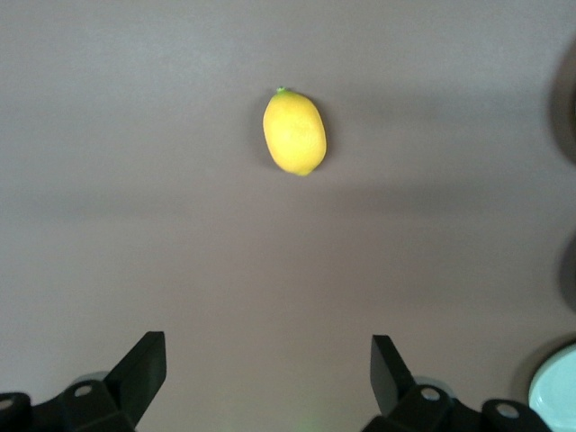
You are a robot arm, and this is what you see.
Input: Could you estimate how far the point at (x=205, y=245) is from the camera? Tell me briefly.
Output: It's about 0.459 metres away.
Input: The point at (x=138, y=71) or the point at (x=78, y=345): which one is farther away from the camera? Tell me briefly.
Output: The point at (x=78, y=345), by depth.
Input: what is the distance from camera to the point at (x=309, y=380) minus the distance to the point at (x=390, y=233)
Tell me briefly.
Output: It's 0.090 metres farther away.
Input: whats closer to the camera the point at (x=342, y=409) or the point at (x=100, y=392)
Tell me briefly.
Output: The point at (x=100, y=392) is nearer the lens.
